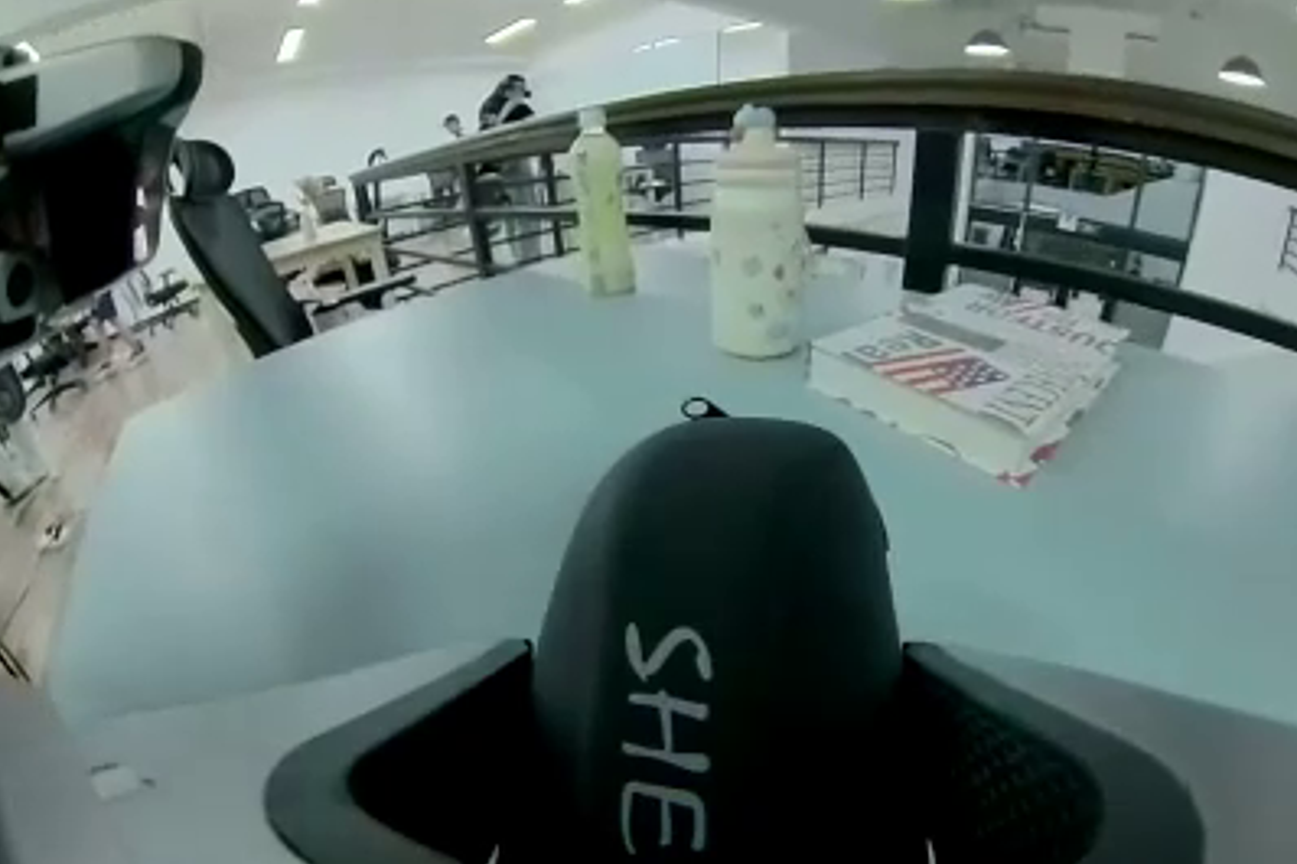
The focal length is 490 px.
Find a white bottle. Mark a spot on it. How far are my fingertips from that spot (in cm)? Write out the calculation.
Where the fingertips would meet: at (680, 631), depth ≈ 10.7 cm
White bottle: at (754, 278), depth ≈ 38.6 cm
Ahead = object depth - fingertip depth = 38.6 - 10.7 = 27.9 cm
Right of the fingertips ≈ 4.2 cm
Down from the fingertips ≈ -14.9 cm
Total distance = √(ahead² + right² + down²) = √(27.9² + 4.2² + (-14.9)²) = 31.9 cm
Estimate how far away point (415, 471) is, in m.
0.30
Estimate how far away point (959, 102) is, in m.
0.52
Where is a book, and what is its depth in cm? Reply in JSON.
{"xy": [979, 370], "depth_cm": 31.2}
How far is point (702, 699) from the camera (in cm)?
8.6
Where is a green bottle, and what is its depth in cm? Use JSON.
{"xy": [601, 203], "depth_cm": 55.5}
